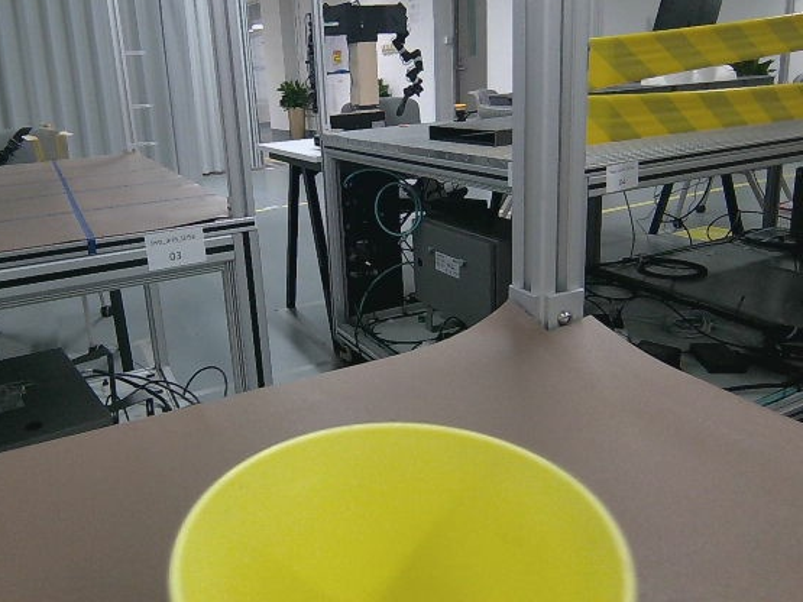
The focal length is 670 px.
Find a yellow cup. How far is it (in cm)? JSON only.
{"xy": [482, 536], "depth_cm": 19.3}
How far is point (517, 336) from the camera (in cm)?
40.2
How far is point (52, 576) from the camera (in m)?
0.242
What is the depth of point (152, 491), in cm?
28.6
